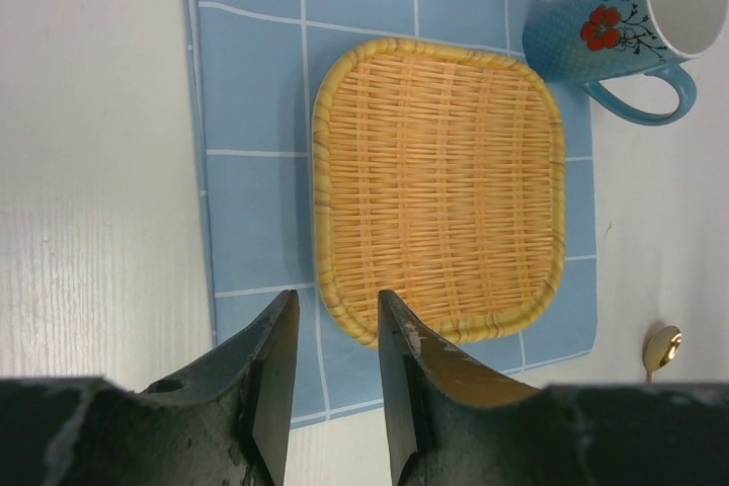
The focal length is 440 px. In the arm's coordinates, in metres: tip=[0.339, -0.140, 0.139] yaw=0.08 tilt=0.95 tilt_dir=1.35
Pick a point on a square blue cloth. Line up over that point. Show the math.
Square blue cloth: pixel (268, 46)
Spot straight below the gripper: (259, 277)
Gap right in the image: about 0.005 m
Gap up in the image: about 0.140 m
Image right, in the arm's axes = (cos(yaw), sin(yaw)) = (cos(0.08), sin(0.08)) = (0.997, 0.080)
Image up, in the arm's axes = (-sin(yaw), cos(yaw)) = (-0.080, 0.997)
Move = gap right * image right + gap up * image up = 0.005 * (0.997, 0.080) + 0.140 * (-0.080, 0.997) = (-0.006, 0.140) m
New position = tip + move = (0.339, -0.140) + (-0.006, 0.140) = (0.333, 0.000) m
Distance to move = sqrt((-0.006)^2 + 0.140^2) = 0.140 m
Already lined up (within 0.02 m)? 0.140 >= 0.02, so no
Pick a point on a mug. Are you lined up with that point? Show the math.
Mug: pixel (593, 39)
Spot straight below the gripper: (259, 277)
Gap right in the image: about 0.201 m
Gap up in the image: about 0.149 m
Image right, in the arm's axes = (cos(yaw), sin(yaw)) = (cos(0.08), sin(0.08)) = (0.997, 0.080)
Image up, in the arm's axes = (-sin(yaw), cos(yaw)) = (-0.080, 0.997)
Move = gap right * image right + gap up * image up = 0.201 * (0.997, 0.080) + 0.149 * (-0.080, 0.997) = (0.188, 0.165) m
New position = tip + move = (0.339, -0.140) + (0.188, 0.165) = (0.527, 0.025) m
Distance to move = sqrt(0.188^2 + 0.165^2) = 0.250 m
Lined up (within 0.02 m)? 0.250 >= 0.02, so no
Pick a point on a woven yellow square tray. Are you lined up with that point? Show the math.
Woven yellow square tray: pixel (438, 156)
Spot straight below the gripper: (259, 277)
Gap right in the image: about 0.124 m
Gap up in the image: about 0.081 m
Image right, in the arm's axes = (cos(yaw), sin(yaw)) = (cos(0.08), sin(0.08)) = (0.997, 0.080)
Image up, in the arm's axes = (-sin(yaw), cos(yaw)) = (-0.080, 0.997)
Move = gap right * image right + gap up * image up = 0.124 * (0.997, 0.080) + 0.081 * (-0.080, 0.997) = (0.117, 0.091) m
New position = tip + move = (0.339, -0.140) + (0.117, 0.091) = (0.456, -0.049) m
Distance to move = sqrt(0.117^2 + 0.091^2) = 0.148 m
Lined up (within 0.02 m)? 0.148 >= 0.02, so no
